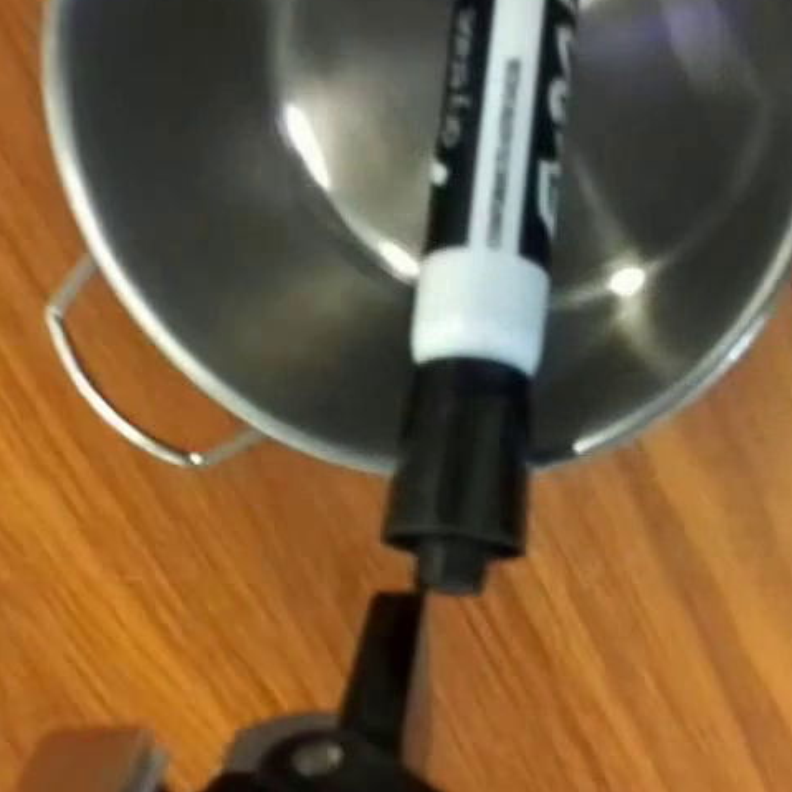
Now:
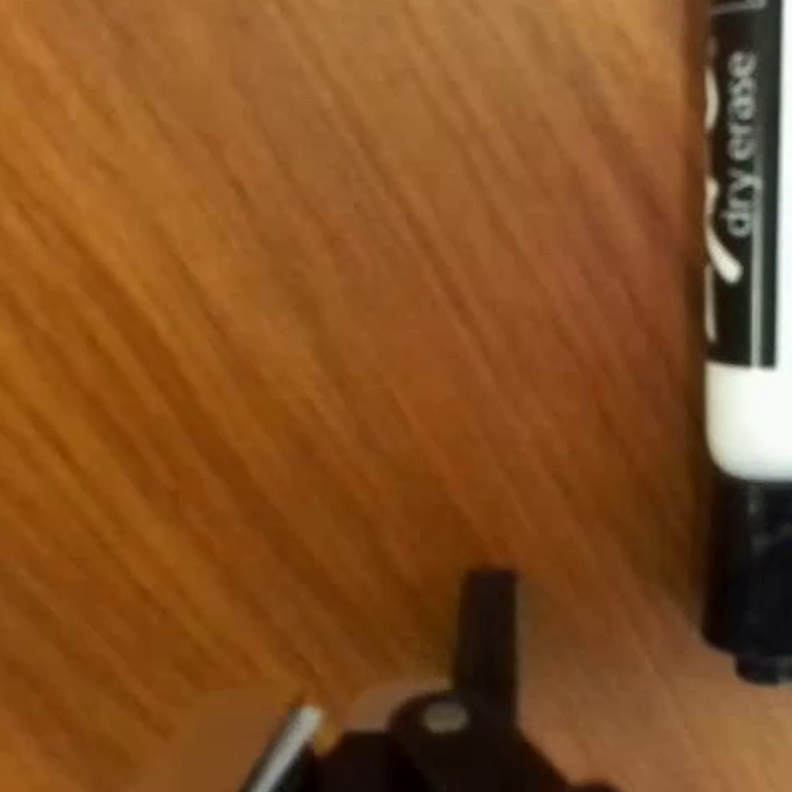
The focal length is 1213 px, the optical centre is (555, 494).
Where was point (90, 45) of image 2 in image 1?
[270, 583]
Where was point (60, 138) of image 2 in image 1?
[249, 620]
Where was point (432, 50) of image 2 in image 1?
[456, 621]
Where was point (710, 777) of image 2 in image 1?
out of view
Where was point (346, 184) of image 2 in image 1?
hidden
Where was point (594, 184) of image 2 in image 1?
[540, 700]
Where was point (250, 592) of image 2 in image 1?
out of view
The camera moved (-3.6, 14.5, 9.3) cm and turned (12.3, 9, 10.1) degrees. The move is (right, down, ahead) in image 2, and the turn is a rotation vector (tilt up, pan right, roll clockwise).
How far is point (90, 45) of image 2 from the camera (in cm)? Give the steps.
Match in image 1: (270, 583)
Lens distortion: small
With the camera's turn undone = (270, 583) rotated by (-12.3, -9, -10.1) degrees = (88, 937)
Disparity in y = 937 - 45 = 892 px
Pixels from centre = 937 - 494 = 443 px
Depth = (focal length * move down - pixels from centre * move ahead) / disparity = (1213 * 14.5 - 443 * 9.3) / 892 = (17588.5 - 4119.9) / 892 = 13468.6 / 892 = 15.1 cm
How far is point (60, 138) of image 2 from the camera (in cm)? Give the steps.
Match in image 1: (249, 620)
Lens distortion: small
With the camera's turn undone = (249, 620) rotated by (-12.3, -9, -10.1) degrees = (69, 984)
Disparity in y = 984 - 138 = 846 px
Pixels from centre = 984 - 494 = 490 px
Depth = (focal length * move down - pixels from centre * move ahead) / disparity = (1213 * 14.5 - 490 * 9.3) / 846 = (17588.5 - 4557) / 846 = 13031.5 / 846 = 15.4 cm
